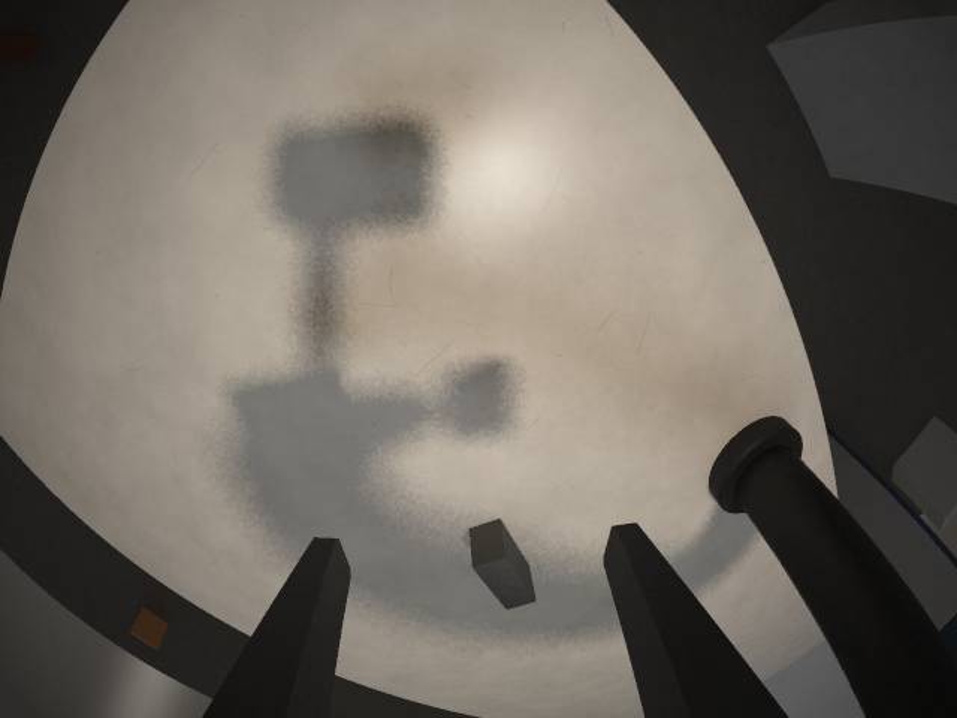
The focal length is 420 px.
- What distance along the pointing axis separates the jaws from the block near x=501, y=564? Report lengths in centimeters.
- ~10.3 cm
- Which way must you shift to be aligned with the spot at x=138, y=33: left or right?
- Left
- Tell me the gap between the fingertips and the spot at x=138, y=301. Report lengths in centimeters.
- ~25.0 cm
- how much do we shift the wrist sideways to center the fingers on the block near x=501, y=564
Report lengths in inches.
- 0.8 in to the right
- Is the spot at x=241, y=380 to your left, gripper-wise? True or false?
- True
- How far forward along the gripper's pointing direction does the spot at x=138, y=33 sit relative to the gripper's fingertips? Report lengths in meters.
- ~0.133 m
